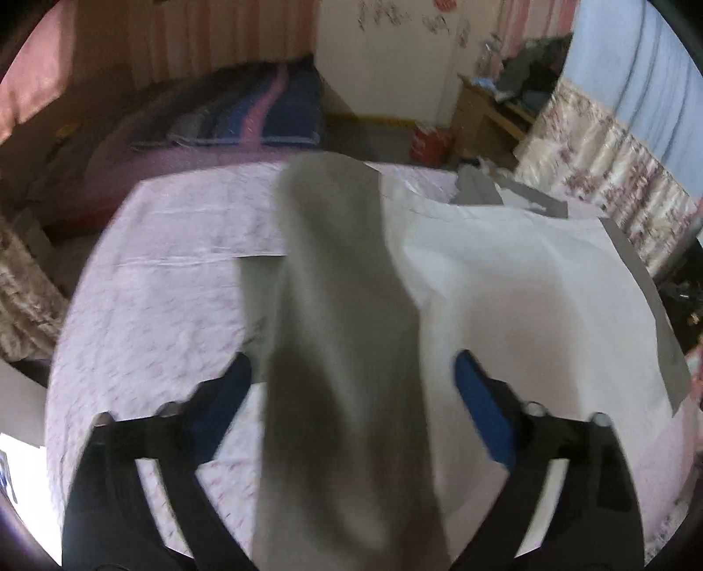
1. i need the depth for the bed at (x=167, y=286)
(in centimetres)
Close to 22.2cm.
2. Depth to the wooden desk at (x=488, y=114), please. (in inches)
Around 51.0in.
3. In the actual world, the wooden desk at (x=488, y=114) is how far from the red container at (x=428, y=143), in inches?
They're about 20.0in apart.
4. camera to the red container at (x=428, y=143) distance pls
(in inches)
I'd estimate 67.0in.
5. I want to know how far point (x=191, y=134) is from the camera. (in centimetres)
That's 87.8cm.
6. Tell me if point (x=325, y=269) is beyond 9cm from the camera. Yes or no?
Yes.
